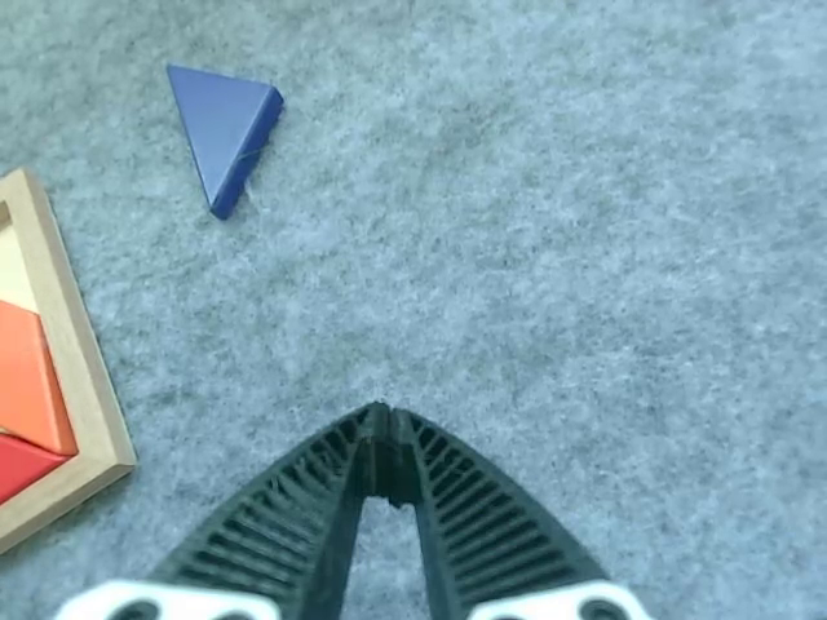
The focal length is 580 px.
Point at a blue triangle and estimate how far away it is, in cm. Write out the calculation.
Pixel: (228, 113)
Edges: (191, 144), (278, 116)
Apparent span = sqrt((278 - 191)^2 + (144 - 116)^2) = 91 px
Physical span ≈ 3.0 cm
Depth = focal length * physical span / apparent span = 580 * 3.0 / 91 = 19.1 cm
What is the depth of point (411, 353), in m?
0.161
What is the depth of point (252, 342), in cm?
17.3
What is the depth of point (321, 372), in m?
0.165
